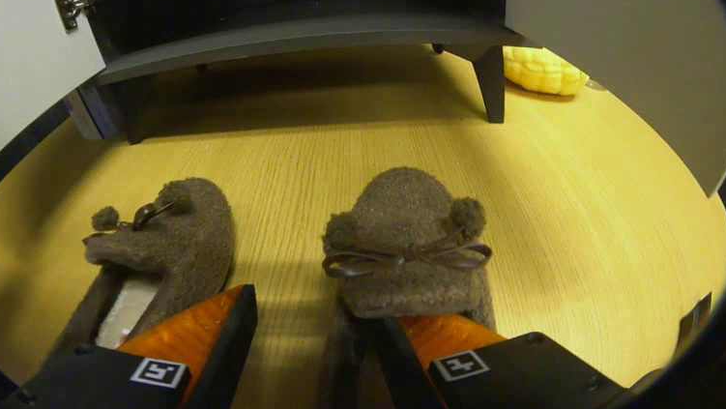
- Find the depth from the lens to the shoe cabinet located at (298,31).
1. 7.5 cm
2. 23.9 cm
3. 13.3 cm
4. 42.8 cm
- 2
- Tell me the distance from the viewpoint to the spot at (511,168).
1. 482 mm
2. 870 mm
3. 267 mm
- 3
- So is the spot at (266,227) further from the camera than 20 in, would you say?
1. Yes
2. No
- 2
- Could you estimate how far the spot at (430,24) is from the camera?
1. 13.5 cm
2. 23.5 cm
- 2
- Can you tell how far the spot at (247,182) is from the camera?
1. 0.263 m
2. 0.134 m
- 1
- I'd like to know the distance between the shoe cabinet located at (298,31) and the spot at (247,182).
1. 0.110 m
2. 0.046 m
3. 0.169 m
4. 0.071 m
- 3
